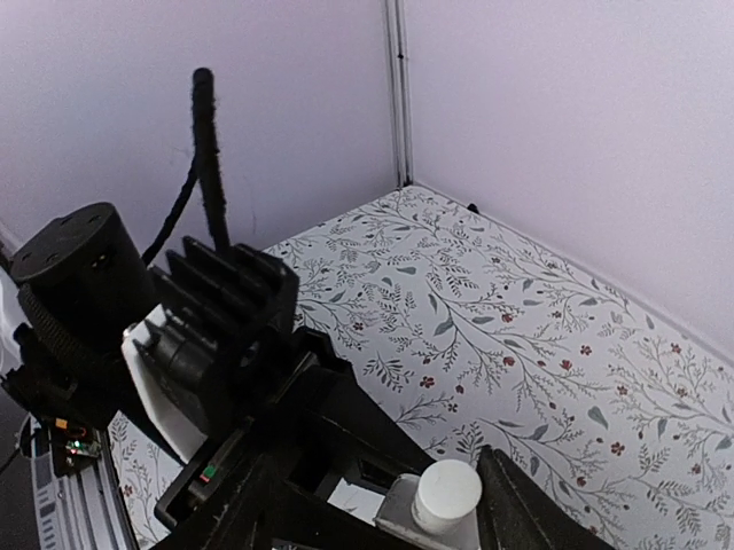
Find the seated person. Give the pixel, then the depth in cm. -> There isn't a seated person in this view.
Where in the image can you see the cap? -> (447, 494)
